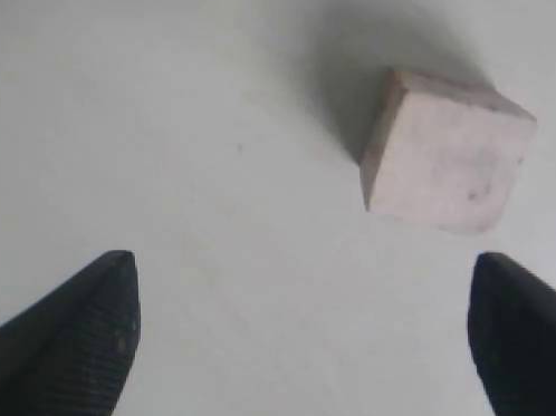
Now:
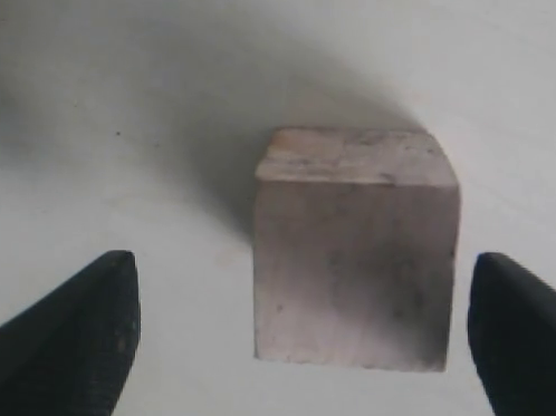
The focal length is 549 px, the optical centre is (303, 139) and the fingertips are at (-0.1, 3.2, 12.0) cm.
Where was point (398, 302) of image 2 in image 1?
[474, 188]
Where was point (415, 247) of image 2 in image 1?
[499, 154]
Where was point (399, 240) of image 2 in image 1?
[489, 148]
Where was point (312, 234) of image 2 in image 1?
[433, 133]
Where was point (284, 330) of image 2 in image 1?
[393, 193]
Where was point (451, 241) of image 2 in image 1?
[522, 153]
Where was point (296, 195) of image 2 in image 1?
[431, 105]
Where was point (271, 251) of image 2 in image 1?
[400, 139]
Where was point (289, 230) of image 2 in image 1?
[418, 128]
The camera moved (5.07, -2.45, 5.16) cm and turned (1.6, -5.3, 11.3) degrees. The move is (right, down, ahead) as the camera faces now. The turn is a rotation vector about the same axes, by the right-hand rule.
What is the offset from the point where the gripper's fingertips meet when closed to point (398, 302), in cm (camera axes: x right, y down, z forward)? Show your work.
Match in image 1: (474, 188)
Lens distortion: small
With the camera's turn undone = (474, 188) rotated by (-1.6, 5.3, -11.3) degrees = (540, 164)
Parallax in x = 540 - 398 = 142 px
Pixels from centre = 540 - 303 = 237 px
Depth = (focal length * move right - pixels from centre * move ahead) / parallax = (549 * 5.07 - 237 * 5.16) / 142 = (2783.43 - 1222.92) / 142 = 1560.51 / 142 = 11.0 cm
Right of the camera = (x - centre x) * depth / focal length = (398 - 303) * 11.0 / 549 = 1.9 cm
Down from the camera = (y - centre y) * depth / focal length = (302 - 139) * 11.0 / 549 = 3.3 cm
From the fingertips = (right, down, depth) - fingertips = (1.9, 3.3, 11.0) - (-0.1, 3.2, 12.0) = (2.0, 0.1, -1.0) cm
Is that point where the fingertips would close? yes
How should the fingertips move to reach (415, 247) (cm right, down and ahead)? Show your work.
Match in image 1: (499, 154)
Lens distortion: small
With the camera's turn undone = (499, 154) rotated by (-1.6, 5.3, -11.3) degrees = (559, 125)
Parallax in x = 559 - 415 = 144 px
Pixels from centre = 559 - 303 = 256 px
Depth = (focal length * move right - pixels from centre * move ahead) / parallax = (549 * 5.07 - 256 * 5.16) / 144 = (2783.43 - 1320.96) / 144 = 1462.47 / 144 = 10.2 cm
Right of the camera = (x - centre x) * depth / focal length = (415 - 303) * 10.2 / 549 = 2.1 cm
Down from the camera = (y - centre y) * depth / focal length = (247 - 139) * 10.2 / 549 = 2.0 cm
From the fingertips = (right, down, depth) - fingertips = (2.1, 2.0, 10.2) - (-0.1, 3.2, 12.0) = (2.2, -1.2, -1.8) cm
Is that point where the fingertips would close? no
